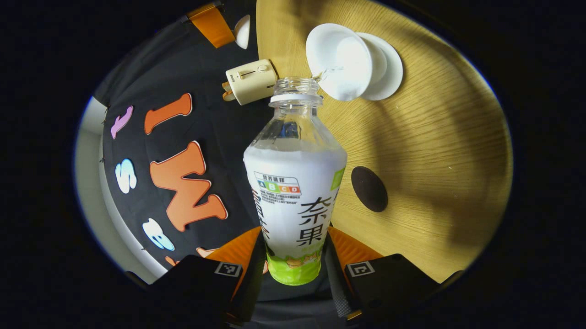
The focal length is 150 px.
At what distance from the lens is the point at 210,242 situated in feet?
1.53

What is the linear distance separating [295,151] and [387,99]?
0.432 feet

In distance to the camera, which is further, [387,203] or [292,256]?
[387,203]

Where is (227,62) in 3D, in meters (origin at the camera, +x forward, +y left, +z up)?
(0.385, 0.250, 0.456)

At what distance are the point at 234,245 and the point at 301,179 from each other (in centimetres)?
9.1

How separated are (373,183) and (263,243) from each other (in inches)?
7.85

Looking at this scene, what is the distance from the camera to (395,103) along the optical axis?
4.28 inches

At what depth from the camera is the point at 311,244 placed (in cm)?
9.3

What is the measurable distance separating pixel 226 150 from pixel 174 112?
1.110ft

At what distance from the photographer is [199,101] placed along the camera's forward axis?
0.44 metres

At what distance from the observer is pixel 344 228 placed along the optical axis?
472 millimetres

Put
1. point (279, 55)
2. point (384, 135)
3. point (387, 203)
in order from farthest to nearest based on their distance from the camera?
point (279, 55)
point (387, 203)
point (384, 135)

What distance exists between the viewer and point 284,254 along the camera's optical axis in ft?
0.32

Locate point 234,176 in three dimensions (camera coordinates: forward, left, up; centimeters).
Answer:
(50.6, 21.2, -4.2)

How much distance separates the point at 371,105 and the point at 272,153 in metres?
0.15

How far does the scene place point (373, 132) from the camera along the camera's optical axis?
17.0 centimetres

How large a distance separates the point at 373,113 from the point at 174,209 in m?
0.72

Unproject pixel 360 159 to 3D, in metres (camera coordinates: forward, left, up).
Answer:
(0.231, -0.116, 0.014)

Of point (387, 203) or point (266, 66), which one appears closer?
point (387, 203)

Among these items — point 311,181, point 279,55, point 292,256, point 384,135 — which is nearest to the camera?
point 311,181

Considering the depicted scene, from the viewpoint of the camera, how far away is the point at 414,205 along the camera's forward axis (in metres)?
0.14

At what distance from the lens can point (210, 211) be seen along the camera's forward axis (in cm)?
47.1
